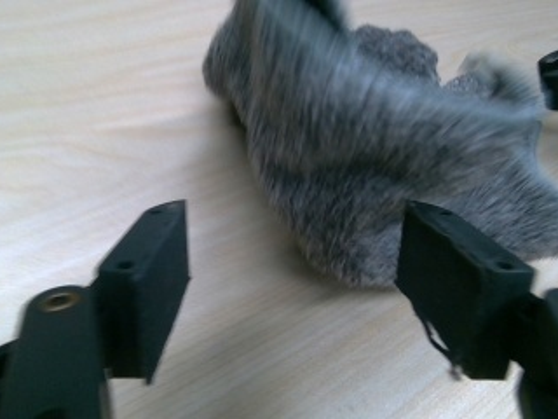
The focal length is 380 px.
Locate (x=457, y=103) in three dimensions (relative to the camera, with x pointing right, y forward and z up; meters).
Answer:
(0.045, 0.096, 0.026)

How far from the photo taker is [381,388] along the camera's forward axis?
132 millimetres

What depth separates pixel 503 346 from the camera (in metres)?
0.072

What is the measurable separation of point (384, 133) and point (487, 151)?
0.027m

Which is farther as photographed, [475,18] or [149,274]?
[475,18]

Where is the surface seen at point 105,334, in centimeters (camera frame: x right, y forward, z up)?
(-3.2, 6.8, -2.3)

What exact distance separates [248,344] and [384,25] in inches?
10.92

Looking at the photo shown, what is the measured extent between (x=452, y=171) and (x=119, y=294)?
90mm

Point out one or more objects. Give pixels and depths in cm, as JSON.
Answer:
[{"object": "towel", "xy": [382, 157], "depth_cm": 10.3}]

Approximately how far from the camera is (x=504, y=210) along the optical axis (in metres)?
0.168

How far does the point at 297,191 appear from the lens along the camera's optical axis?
0.135 meters

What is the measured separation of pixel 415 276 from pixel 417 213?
0.049 feet

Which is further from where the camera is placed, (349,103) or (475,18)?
(475,18)

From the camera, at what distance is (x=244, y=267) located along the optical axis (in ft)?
0.477

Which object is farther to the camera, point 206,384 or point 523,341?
point 206,384

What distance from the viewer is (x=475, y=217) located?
0.536ft

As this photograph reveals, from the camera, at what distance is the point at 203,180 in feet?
0.540

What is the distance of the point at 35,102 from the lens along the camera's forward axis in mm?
166
